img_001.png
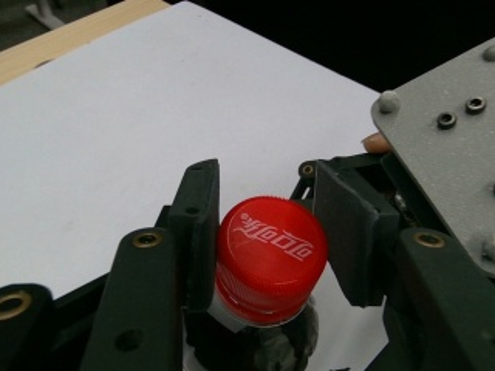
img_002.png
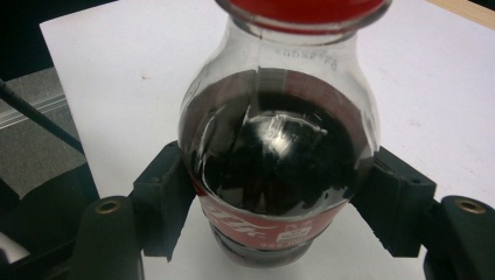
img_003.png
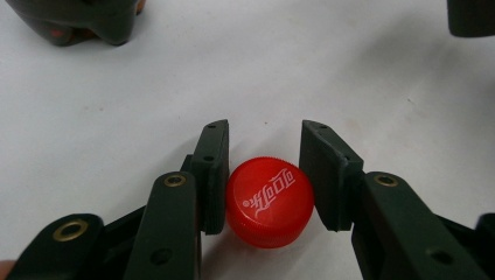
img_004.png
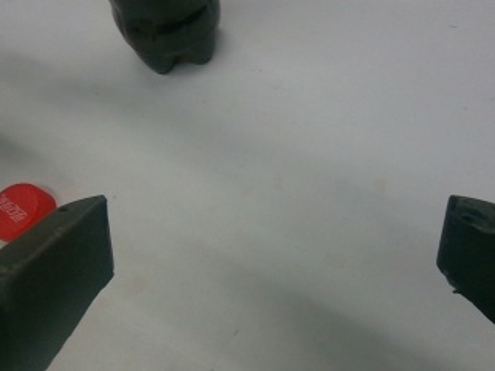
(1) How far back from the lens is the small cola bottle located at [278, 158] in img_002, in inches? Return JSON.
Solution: {"estimate_in": 2.6}
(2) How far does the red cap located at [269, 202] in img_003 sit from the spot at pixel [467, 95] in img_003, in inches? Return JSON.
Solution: {"estimate_in": 6.8}
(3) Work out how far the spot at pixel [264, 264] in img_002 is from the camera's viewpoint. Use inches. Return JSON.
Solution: {"estimate_in": 4.4}
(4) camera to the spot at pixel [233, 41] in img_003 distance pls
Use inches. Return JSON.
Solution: {"estimate_in": 5.9}
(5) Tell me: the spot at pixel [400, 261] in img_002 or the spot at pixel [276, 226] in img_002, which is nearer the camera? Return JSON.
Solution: {"estimate": "spot at pixel [276, 226] in img_002"}
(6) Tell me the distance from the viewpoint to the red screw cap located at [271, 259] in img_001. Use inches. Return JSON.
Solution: {"estimate_in": 3.9}
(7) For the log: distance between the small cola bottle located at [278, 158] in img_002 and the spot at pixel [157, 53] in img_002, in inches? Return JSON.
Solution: {"estimate_in": 11.6}
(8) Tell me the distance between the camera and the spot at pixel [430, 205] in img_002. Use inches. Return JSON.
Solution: {"estimate_in": 2.8}
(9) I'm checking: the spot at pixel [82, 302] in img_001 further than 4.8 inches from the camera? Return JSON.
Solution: {"estimate": false}
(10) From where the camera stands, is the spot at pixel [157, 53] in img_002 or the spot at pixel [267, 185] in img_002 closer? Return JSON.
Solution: {"estimate": "spot at pixel [267, 185] in img_002"}
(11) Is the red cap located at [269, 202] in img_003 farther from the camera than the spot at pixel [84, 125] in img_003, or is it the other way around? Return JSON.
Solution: {"estimate": "spot at pixel [84, 125] in img_003"}
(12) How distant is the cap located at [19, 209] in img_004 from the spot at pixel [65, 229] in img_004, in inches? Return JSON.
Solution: {"estimate_in": 4.7}
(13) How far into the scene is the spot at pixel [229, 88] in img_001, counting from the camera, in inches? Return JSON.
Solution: {"estimate_in": 16.8}
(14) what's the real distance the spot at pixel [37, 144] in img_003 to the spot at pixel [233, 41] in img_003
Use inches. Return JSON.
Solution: {"estimate_in": 4.3}
